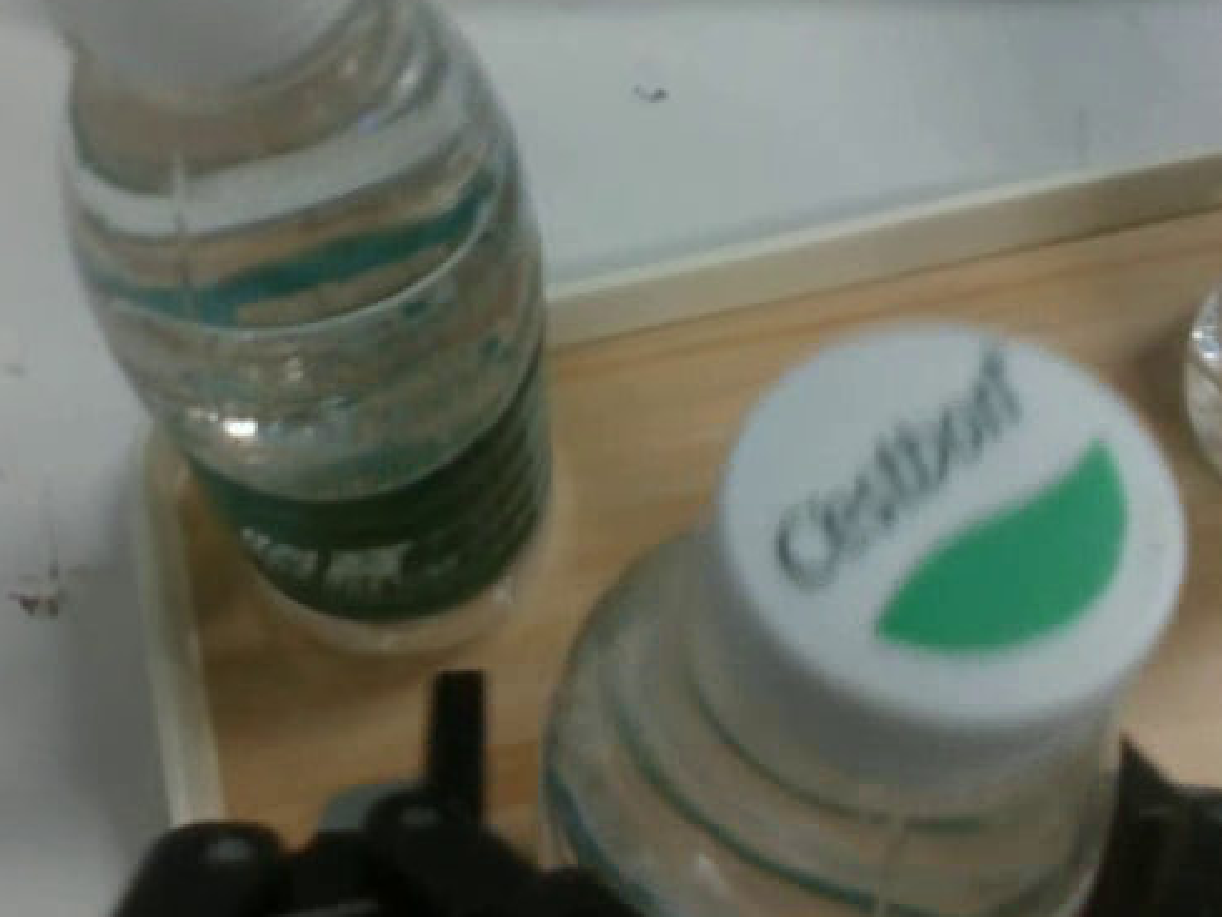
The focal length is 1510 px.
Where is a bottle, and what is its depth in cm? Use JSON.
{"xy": [301, 211], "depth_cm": 16.5}
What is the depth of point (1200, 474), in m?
0.306
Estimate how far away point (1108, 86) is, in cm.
34.3
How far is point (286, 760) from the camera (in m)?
0.294
